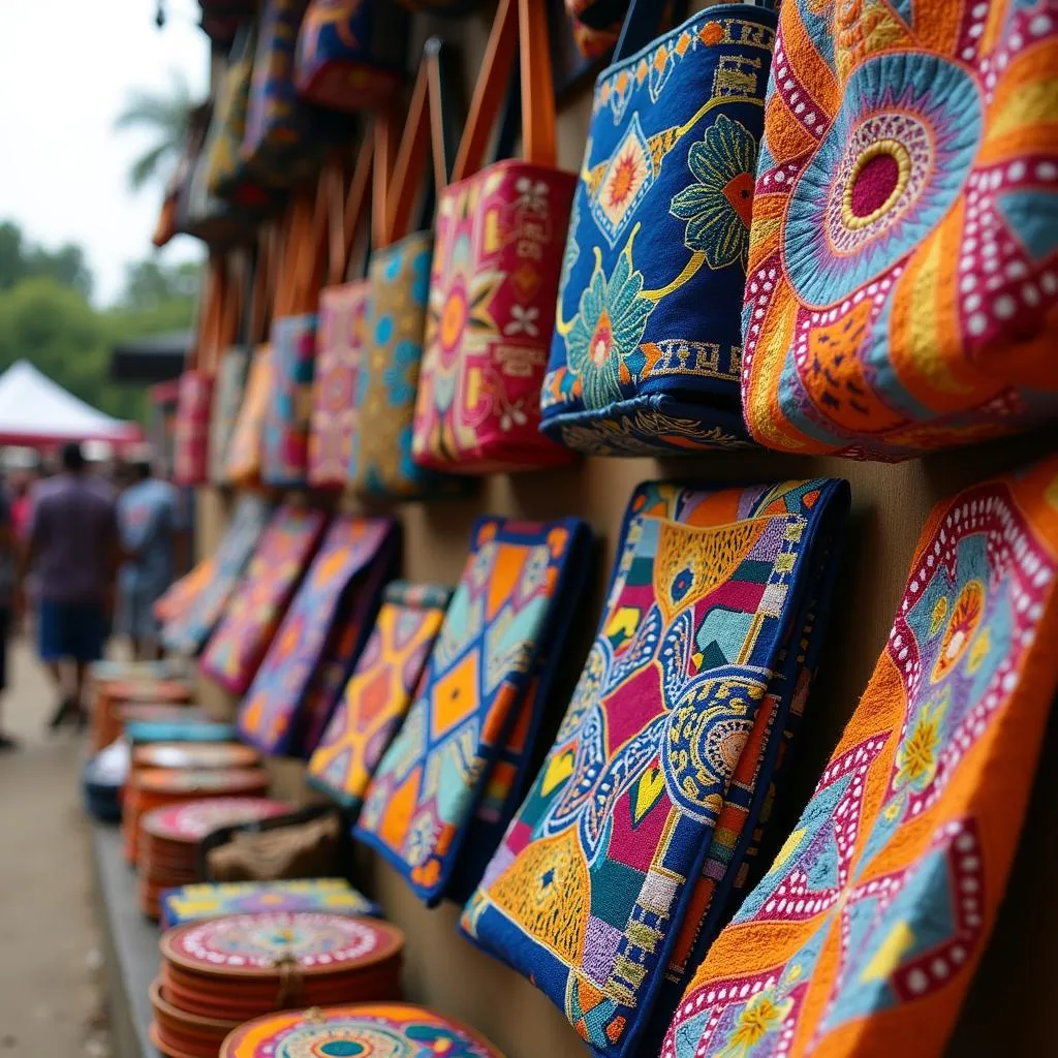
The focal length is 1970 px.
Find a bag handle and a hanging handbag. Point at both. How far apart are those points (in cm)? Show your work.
Bag handle: at (416, 145), depth ≈ 210.4 cm
Hanging handbag: at (401, 301), depth ≈ 197.6 cm
Difference in the image plane ≈ 18.1 cm
Depth difference = 210.4 - 197.6 = 12.8 cm
Straight-line distance = sqrt(difference in the image plane^2 + depth difference^2) = sqrt(18.1^2 + 12.8^2) = 22.2 cm
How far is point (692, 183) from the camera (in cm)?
140.3
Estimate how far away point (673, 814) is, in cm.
136.7
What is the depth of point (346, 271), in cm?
246.1
